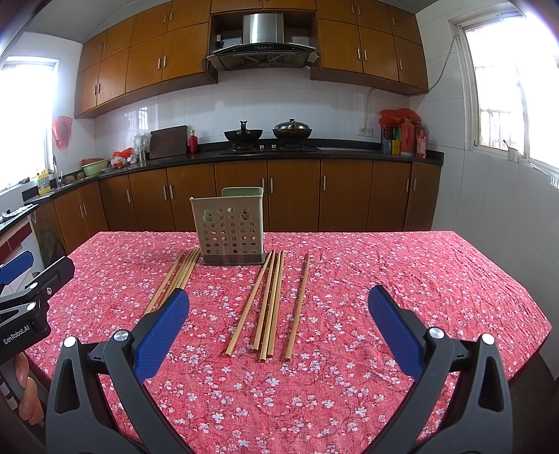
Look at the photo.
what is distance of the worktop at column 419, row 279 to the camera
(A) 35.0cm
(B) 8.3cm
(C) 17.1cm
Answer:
A
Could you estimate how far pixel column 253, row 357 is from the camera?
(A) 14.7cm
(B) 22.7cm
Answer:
B
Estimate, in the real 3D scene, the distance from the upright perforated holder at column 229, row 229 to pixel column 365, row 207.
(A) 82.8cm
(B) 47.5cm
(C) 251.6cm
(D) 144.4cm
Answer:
D
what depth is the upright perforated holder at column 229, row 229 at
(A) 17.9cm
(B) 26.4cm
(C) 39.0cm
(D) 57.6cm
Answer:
C
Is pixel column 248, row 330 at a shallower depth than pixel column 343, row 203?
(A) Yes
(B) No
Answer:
A
